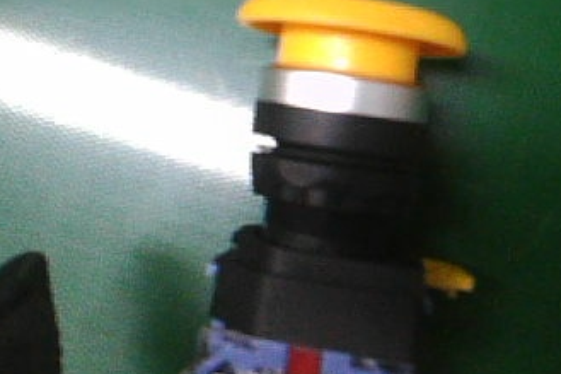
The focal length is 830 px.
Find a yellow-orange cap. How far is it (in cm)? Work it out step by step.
Location: (360, 36)
Edge pixels: (238, 19), (465, 51)
Apparent span = √((465 − 238)² + (51 − 19)²) = 229 px
Physical span ≈ 3.8 cm
Depth = focal length × physical span / apparent span = 830 × 3.8 / 229 = 13.8 cm
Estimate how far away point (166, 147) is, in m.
0.160
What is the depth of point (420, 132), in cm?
12.7
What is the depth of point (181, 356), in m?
0.155
